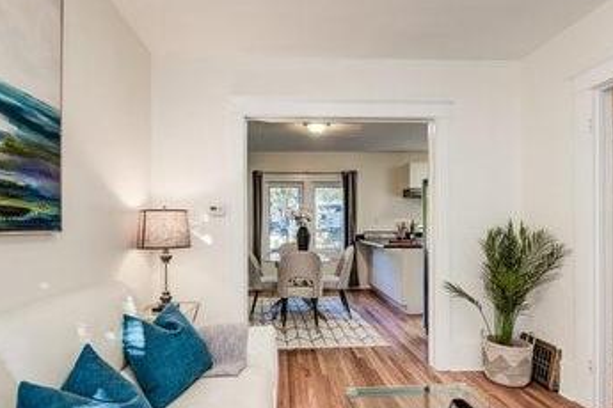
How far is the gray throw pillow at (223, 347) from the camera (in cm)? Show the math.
Edges: (223, 323), (223, 377)
Real size: about 27.6 cm
Apparent size = 377 - 323 = 54 px
Focal length: about 420 px
Distance = focal length * real size / apparent size = 420 * 27.6 / 54 = 214.7 cm
